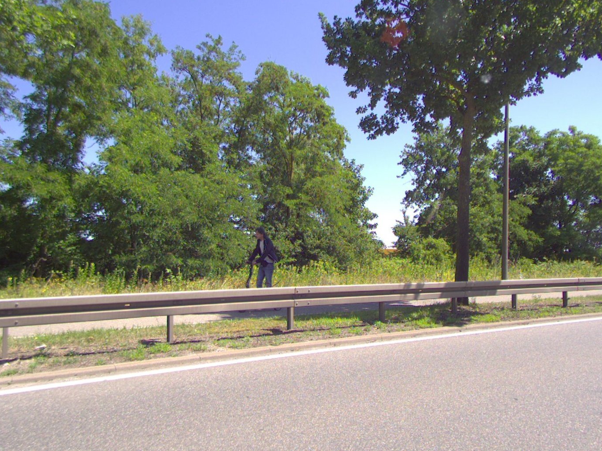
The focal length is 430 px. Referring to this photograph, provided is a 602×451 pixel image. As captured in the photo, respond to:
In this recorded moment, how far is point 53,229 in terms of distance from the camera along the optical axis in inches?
624

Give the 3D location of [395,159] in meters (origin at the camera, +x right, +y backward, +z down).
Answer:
(6.84, -32.34, -4.63)

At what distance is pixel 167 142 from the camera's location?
53.1ft

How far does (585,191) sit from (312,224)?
20.9m

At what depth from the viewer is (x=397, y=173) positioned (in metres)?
32.5

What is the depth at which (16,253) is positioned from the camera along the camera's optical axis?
58.4 feet

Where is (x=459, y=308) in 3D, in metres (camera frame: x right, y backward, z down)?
(3.39, -9.47, 1.71)

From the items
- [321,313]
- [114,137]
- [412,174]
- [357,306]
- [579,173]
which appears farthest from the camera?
[579,173]

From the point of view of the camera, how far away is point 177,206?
15.6 meters

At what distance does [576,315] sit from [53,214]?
16.9 meters

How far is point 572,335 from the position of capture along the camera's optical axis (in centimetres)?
737

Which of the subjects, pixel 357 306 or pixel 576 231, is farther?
pixel 576 231

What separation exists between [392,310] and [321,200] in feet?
49.6

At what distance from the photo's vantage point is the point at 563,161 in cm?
3301

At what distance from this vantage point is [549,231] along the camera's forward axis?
31.4 meters

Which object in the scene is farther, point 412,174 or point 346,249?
point 412,174

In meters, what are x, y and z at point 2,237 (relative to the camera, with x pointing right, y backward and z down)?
(-13.47, -18.71, 0.51)

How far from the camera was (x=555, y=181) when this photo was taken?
33.9 m

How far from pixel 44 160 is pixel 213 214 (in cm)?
798

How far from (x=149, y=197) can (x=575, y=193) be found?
31.6 meters

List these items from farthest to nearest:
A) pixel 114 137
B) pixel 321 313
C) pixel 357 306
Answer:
pixel 114 137, pixel 357 306, pixel 321 313

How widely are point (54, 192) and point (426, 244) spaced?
18215 mm

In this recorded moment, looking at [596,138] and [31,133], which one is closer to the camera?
[31,133]
